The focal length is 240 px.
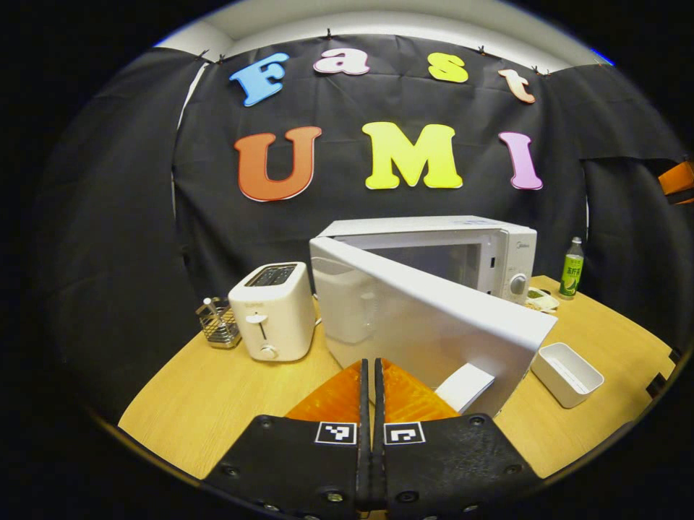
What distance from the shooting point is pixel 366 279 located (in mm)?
197

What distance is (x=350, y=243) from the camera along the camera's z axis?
34.4 cm

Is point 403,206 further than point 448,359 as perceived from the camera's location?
Yes

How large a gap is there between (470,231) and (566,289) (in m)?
0.416

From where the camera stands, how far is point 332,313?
0.300 metres

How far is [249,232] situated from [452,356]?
70.6 cm

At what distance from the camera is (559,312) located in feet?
1.227

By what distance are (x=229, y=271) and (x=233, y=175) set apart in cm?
36.0

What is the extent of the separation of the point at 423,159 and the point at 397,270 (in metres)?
0.682

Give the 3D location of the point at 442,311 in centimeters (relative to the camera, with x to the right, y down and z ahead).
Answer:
(5.4, 3.4, 12.1)

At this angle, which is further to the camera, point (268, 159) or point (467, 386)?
point (268, 159)

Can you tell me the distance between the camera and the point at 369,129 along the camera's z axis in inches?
25.98

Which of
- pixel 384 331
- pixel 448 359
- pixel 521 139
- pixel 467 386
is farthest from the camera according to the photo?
pixel 521 139

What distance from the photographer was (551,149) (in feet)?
1.896

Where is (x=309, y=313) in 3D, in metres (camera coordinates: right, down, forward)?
(-0.078, 0.120, 0.449)

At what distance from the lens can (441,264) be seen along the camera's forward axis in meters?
0.474

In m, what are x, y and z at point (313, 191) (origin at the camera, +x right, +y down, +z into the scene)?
(-0.110, -0.242, 0.693)

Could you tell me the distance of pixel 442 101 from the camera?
2.038 ft

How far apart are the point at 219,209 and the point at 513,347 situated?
2.620 feet

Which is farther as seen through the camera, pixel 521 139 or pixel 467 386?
pixel 521 139

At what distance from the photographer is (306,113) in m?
0.630

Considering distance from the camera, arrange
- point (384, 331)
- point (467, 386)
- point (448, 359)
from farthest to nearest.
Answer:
point (384, 331) > point (448, 359) > point (467, 386)

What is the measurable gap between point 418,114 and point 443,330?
85.4 centimetres
